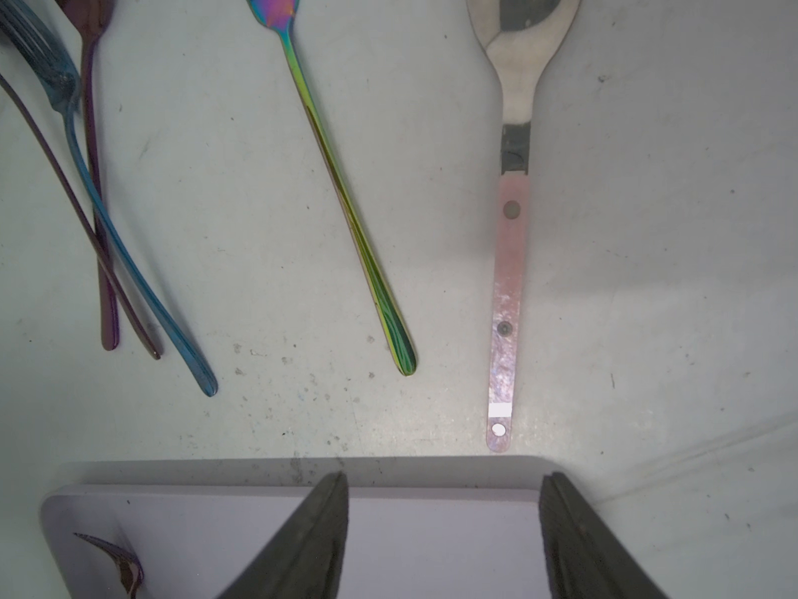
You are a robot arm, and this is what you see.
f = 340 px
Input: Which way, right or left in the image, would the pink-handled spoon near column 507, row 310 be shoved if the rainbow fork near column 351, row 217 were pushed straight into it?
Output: right
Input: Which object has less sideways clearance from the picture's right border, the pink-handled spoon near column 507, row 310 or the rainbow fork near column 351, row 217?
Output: the pink-handled spoon
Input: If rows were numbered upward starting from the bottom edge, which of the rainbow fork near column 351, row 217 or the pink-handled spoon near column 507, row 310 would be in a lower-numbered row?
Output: the pink-handled spoon
